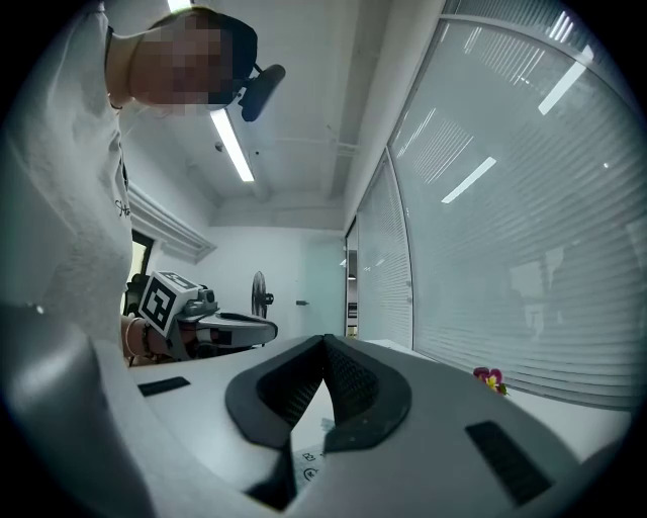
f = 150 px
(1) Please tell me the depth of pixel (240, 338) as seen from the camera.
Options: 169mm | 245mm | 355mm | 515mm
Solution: 169mm
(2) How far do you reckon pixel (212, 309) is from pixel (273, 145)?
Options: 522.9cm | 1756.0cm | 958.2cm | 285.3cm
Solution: 285.3cm
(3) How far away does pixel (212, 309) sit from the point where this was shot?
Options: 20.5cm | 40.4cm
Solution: 20.5cm
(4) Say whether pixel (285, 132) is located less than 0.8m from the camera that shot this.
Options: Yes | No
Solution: No
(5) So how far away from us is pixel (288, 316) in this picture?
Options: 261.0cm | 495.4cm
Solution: 261.0cm
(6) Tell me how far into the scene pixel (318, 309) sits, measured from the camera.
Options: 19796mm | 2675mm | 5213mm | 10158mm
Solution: 2675mm
